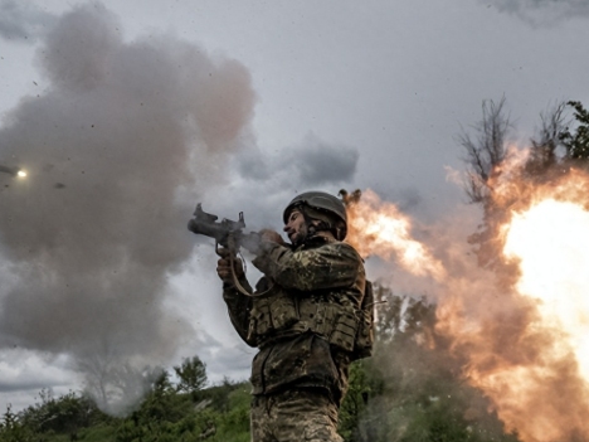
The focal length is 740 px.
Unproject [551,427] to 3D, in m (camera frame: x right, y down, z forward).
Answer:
(4.10, 3.29, 12.06)

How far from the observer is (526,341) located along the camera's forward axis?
41.2 feet

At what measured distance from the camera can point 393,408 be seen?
1400 cm

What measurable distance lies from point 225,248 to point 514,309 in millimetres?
8124

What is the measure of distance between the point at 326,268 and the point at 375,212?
503 centimetres

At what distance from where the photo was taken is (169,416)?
24.6m

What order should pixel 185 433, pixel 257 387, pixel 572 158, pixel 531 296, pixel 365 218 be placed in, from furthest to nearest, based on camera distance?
pixel 185 433 > pixel 572 158 > pixel 531 296 > pixel 365 218 > pixel 257 387

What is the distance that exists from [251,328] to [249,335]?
8 centimetres

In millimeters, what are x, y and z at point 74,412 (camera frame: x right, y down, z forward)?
(-8608, 7498, 29046)

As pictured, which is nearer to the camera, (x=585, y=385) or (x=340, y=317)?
(x=340, y=317)

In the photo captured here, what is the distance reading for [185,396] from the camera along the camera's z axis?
88.1ft

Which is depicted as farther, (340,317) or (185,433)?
(185,433)

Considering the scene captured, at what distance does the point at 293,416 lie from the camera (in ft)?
17.6

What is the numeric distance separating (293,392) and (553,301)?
7.83 meters

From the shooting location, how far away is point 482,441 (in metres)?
13.6

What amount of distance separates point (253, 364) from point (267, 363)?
20cm

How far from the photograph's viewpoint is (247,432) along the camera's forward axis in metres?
19.1

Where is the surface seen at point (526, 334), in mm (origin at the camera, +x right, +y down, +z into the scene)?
(3848, 1878, 12507)

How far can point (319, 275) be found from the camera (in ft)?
18.2

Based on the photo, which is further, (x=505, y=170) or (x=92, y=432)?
(x=92, y=432)

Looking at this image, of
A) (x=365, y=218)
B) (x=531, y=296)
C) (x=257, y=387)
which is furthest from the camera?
(x=531, y=296)

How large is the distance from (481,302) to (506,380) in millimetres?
1459

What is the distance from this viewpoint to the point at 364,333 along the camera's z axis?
5854 millimetres
